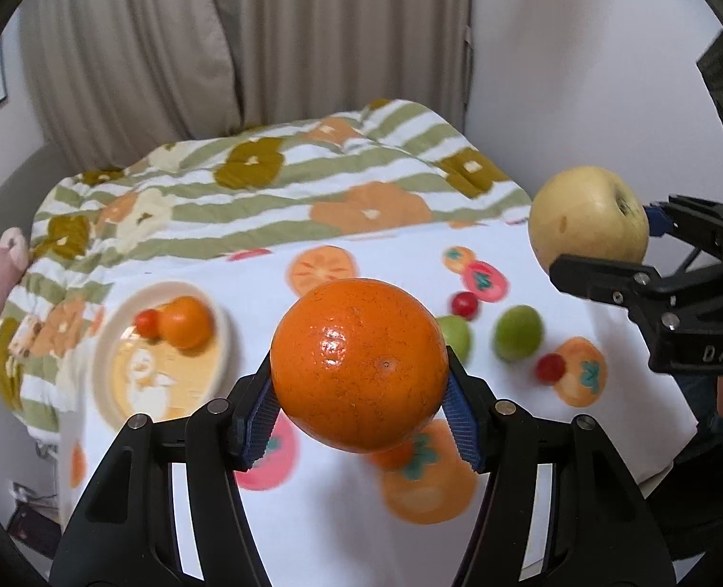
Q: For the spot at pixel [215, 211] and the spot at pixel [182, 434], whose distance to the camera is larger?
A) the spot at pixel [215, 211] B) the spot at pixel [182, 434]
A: A) the spot at pixel [215, 211]
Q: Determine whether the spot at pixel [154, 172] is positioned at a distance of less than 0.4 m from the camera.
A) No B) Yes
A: A) No
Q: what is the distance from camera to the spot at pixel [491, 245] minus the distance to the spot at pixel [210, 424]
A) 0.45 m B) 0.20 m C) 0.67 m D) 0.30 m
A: D) 0.30 m
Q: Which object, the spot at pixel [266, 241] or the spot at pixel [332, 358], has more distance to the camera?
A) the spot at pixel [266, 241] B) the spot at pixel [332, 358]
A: A) the spot at pixel [266, 241]
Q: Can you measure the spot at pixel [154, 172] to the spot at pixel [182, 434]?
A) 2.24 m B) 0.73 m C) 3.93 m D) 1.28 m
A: D) 1.28 m
